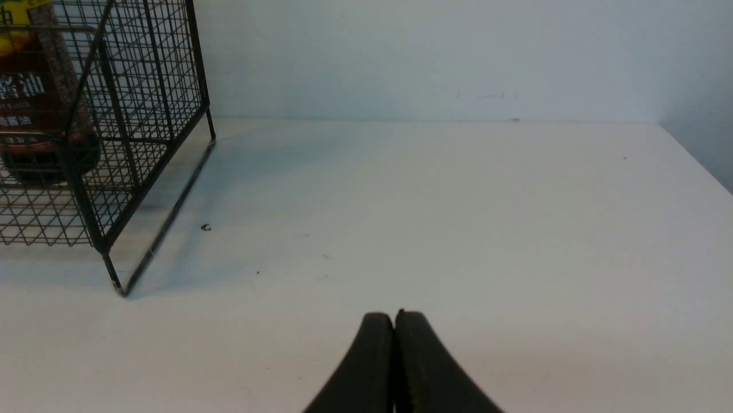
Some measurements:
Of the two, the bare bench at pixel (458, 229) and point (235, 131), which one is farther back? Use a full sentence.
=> From the camera's viewpoint, the farther of the bare bench at pixel (458, 229) and point (235, 131) is point (235, 131).
